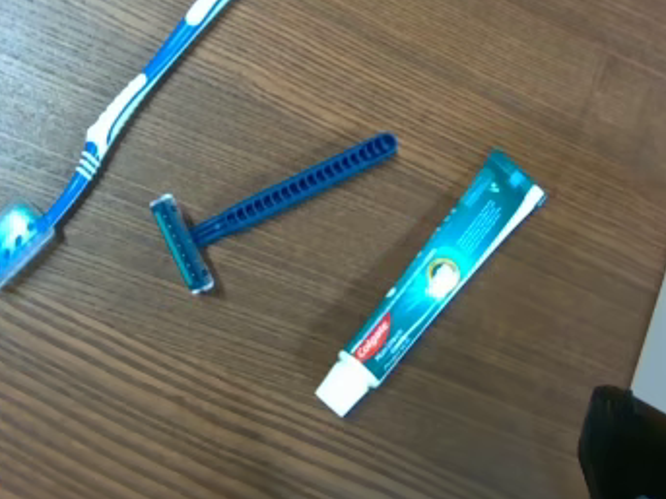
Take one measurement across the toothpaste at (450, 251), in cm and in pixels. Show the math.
Actual size ≈ 14.1 cm
Edge pixels: (321, 397), (521, 172)
Size in pixels = √((521 - 321)² + (397 - 172)²) = 301 px
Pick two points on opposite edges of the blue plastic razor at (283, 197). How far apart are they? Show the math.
Actual size ≈ 11.2 cm
Edge pixels: (169, 251), (396, 145)
Size in pixels = √((396 - 169)² + (251 - 145)²) = 251 px
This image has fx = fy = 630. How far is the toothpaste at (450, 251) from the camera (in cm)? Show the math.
Distance from the camera = focal length · actual size / size in pixels = 630 · 14.1 / 301 = 29.5 cm
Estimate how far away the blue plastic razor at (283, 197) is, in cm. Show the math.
Distance from the camera = focal length · actual size / size in pixels = 630 · 11.2 / 251 = 28.1 cm
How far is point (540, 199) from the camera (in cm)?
30.3
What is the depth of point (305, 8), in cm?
29.8
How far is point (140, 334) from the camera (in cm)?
27.6
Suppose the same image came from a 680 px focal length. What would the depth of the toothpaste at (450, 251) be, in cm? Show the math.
Distance from the camera = focal length · actual size / size in pixels = 680 · 14.1 / 301 = 31.9 cm
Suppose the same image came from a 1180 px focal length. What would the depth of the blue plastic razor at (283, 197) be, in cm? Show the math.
Distance from the camera = focal length · actual size / size in pixels = 1180 · 11.2 / 251 = 52.7 cm
